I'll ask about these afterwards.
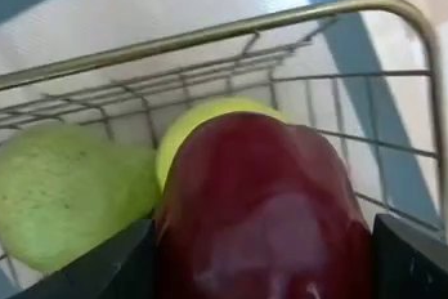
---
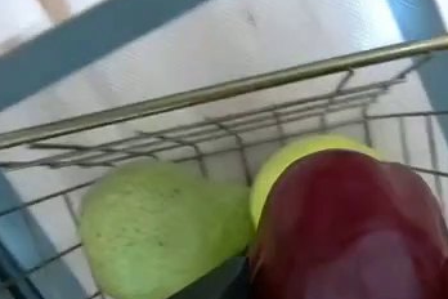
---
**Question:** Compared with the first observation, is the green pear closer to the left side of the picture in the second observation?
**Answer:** No.

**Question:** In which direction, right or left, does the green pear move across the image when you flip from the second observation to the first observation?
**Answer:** Left.

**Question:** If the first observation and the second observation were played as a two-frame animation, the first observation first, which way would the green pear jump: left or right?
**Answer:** Right.

